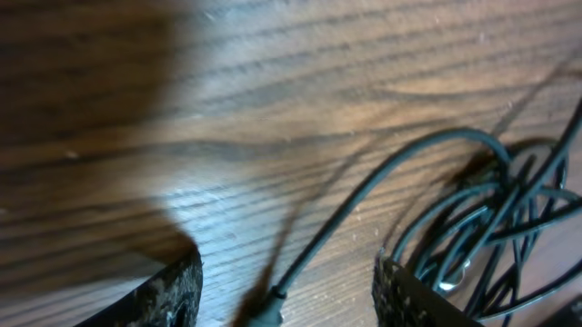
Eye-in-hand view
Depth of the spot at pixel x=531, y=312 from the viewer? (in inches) Maybe 13.7 in.
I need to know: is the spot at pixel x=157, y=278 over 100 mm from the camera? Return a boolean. false
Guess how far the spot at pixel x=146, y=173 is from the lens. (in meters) Its depth is about 0.077 m.
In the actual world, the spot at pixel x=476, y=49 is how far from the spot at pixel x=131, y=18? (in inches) It's about 4.5 in.
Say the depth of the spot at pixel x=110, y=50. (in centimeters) The depth is 6.2 cm.
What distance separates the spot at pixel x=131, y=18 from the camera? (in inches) The spot at pixel x=131, y=18 sits about 2.4 in away.
